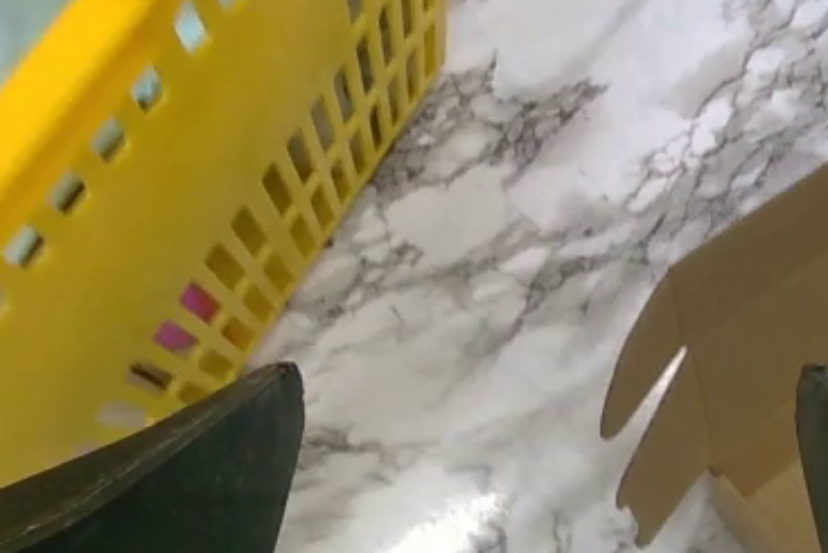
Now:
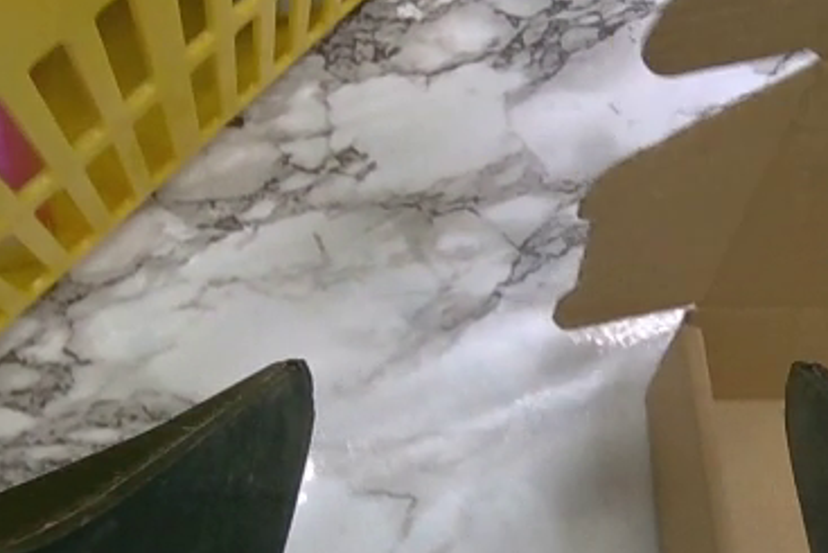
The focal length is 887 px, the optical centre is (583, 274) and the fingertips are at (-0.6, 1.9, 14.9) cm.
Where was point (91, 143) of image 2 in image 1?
[242, 286]
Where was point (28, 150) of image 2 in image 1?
[210, 300]
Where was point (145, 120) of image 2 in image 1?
[269, 265]
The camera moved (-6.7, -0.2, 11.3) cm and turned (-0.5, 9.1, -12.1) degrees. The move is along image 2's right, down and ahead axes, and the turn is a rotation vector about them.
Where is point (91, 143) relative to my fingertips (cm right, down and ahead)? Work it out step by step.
In image 1: (242, 286)
Lens distortion: small
Without the rotation = (242, 286) rotated by (0.5, -9.1, 12.1) degrees = (76, 186)
Parallax in y = 186 − 143 = 43 px
Pixels from centre = 186 − 274 = -88 px
Depth = (focal length × move down − pixels from centre × move ahead) ÷ parallax = (887 × (-0.2) − (-88) × 11.3) ÷ 43 = (-177.4 − (-994.4)) ÷ 43 = 817 ÷ 43 = 19.0 cm
Right of the camera ≈ -10.7 cm
Down from the camera ≈ -2.8 cm
Offset = (right, down, depth) − fingertips = (-10.7, -2.8, 19.0) − (-0.6, 1.9, 14.9) = (-10.1, -4.7, 4.1) cm
Would closing now pinch that exact spot? no
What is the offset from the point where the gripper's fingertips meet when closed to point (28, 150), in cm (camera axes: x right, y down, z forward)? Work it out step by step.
In image 1: (210, 300)
Lens distortion: small
Without the rotation = (210, 300) rotated by (0.5, -9.1, 12.1) degrees = (36, 193)
Parallax in y = 193 − 150 = 43 px
Pixels from centre = 193 − 274 = -81 px
Depth = (focal length × move down − pixels from centre × move ahead) ÷ parallax = (887 × (-0.2) − (-81) × 11.3) ÷ 43 = (-177.4 − (-915.3)) ÷ 43 = 737.9 ÷ 43 = 17.2 cm
Right of the camera ≈ -10.9 cm
Down from the camera ≈ -2.5 cm
Offset = (right, down, depth) − fingertips = (-10.9, -2.5, 17.2) − (-0.6, 1.9, 14.9) = (-10.3, -4.4, 2.3) cm
Would closing now pinch that exact spot? no
